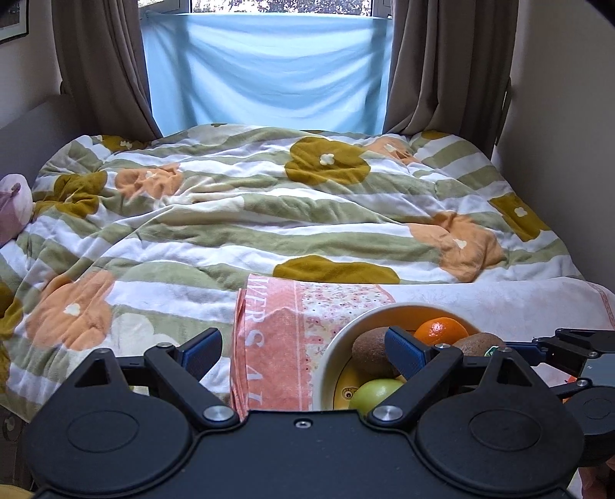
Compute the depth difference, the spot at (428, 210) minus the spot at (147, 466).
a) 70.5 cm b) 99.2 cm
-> a)
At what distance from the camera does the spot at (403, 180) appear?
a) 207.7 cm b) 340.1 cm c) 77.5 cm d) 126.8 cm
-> c)
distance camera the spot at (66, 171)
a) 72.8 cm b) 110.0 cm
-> a)
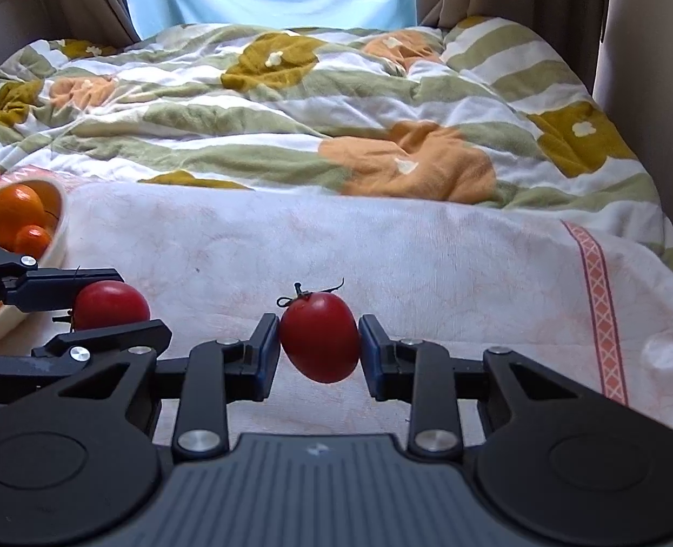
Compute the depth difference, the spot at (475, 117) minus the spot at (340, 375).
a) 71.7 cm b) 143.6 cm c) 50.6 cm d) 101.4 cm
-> c)
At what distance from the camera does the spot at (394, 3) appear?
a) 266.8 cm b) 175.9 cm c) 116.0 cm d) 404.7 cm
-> c)
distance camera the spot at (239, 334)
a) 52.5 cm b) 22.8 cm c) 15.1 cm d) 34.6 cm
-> b)
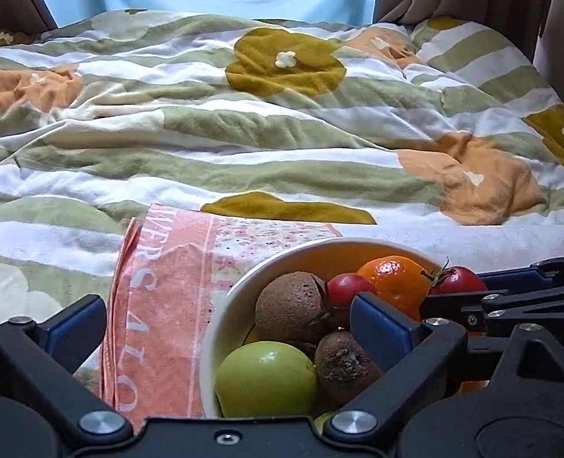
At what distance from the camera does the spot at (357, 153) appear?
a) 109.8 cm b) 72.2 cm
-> b)
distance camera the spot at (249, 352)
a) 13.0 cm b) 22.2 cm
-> b)
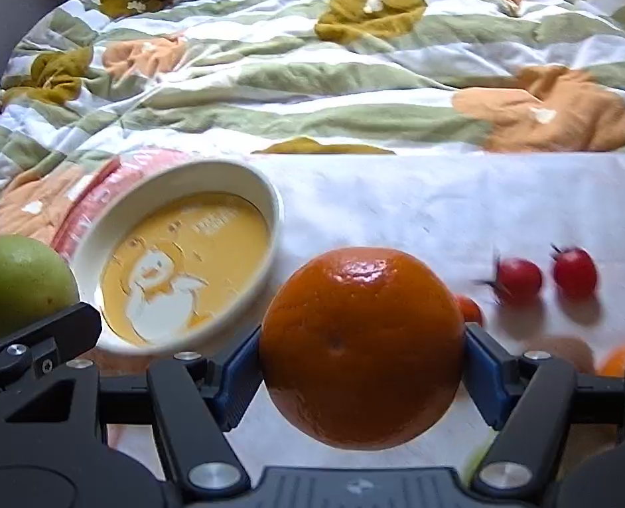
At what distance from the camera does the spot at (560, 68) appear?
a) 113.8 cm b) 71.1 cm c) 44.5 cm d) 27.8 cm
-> b)
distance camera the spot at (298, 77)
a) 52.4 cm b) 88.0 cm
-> b)
